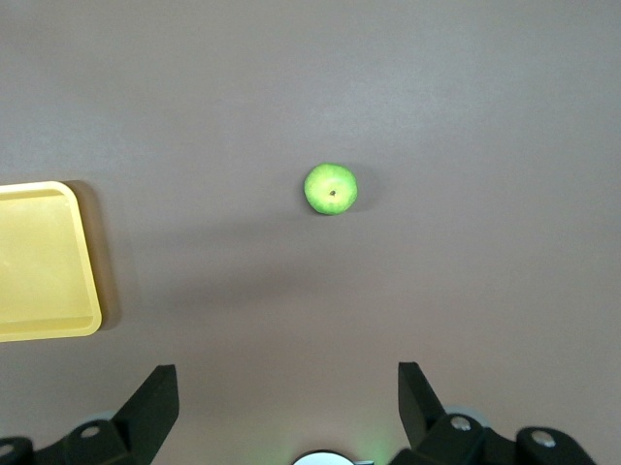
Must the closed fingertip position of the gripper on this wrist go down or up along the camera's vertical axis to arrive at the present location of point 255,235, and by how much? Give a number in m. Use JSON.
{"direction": "up", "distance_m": 0.057}

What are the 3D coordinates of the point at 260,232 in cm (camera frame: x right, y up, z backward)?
(-8.6, 0.3, -61.8)

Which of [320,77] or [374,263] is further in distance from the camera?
[374,263]

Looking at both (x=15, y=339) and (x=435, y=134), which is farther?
(x=15, y=339)

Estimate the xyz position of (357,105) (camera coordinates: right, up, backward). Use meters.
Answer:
(0.068, 0.196, -0.570)

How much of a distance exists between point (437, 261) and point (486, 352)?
189 mm

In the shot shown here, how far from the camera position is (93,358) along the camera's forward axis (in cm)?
68.0

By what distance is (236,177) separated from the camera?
1.970 ft

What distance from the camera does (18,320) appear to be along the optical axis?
66.2cm

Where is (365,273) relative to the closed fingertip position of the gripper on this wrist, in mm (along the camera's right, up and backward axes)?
(98, -6, -461)

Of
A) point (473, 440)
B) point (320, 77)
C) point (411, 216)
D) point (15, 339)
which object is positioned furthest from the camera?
point (15, 339)

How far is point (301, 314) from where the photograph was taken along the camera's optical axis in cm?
64.5

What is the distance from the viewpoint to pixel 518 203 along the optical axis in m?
0.59

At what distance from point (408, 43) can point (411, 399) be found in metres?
0.55

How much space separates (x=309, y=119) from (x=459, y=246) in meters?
0.32

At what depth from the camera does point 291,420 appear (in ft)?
2.27

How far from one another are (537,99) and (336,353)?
0.52 metres

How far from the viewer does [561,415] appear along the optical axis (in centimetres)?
66.5

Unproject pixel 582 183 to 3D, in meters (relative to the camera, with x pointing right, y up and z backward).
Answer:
(0.420, 0.079, -0.579)

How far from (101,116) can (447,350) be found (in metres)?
0.69

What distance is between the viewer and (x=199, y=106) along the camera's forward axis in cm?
57.9

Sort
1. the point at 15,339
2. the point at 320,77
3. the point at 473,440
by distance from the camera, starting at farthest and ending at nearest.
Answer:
the point at 15,339 → the point at 320,77 → the point at 473,440

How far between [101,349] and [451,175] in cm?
67.8

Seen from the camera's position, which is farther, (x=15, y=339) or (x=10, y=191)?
(x=15, y=339)

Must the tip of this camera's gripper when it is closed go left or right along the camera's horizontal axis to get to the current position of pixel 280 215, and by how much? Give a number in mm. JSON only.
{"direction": "left", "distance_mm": 41}

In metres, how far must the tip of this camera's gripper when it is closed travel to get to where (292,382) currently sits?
0.55

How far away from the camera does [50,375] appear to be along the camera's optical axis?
27.19 inches
